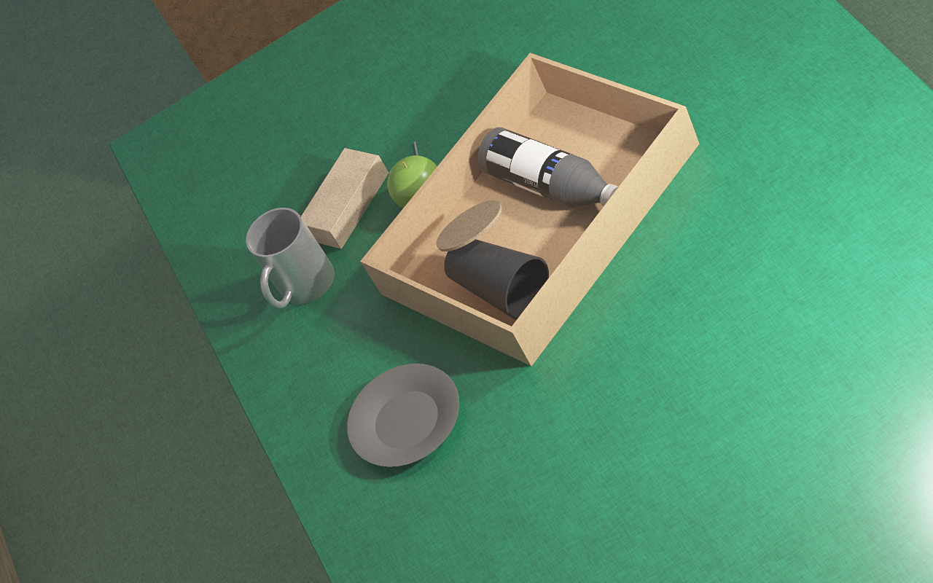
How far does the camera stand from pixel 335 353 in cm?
232.6

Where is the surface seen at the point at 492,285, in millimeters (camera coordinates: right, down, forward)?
(32, -8, 2209)

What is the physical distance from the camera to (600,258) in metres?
2.242

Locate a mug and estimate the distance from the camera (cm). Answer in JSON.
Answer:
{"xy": [289, 258], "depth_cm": 232.2}

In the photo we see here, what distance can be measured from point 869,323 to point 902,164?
0.236 m

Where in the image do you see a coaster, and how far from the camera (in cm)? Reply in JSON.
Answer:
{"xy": [469, 225], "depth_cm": 227.5}

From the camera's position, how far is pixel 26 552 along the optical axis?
3.491m

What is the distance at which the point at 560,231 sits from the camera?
231.5 centimetres

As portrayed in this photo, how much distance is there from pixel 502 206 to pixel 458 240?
0.140 meters

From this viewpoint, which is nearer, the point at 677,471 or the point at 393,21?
the point at 677,471

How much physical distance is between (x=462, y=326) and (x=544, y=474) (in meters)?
0.245

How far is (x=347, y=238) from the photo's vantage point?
2.436 metres

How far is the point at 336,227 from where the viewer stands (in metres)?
2.409

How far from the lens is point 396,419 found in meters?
2.226

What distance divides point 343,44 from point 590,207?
556 mm

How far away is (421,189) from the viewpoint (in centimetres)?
234.0

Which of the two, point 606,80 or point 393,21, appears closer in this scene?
point 606,80

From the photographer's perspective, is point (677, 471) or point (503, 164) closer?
point (677, 471)

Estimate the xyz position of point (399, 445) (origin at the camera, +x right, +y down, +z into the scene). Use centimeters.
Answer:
(-8.2, 19.0, 220.0)
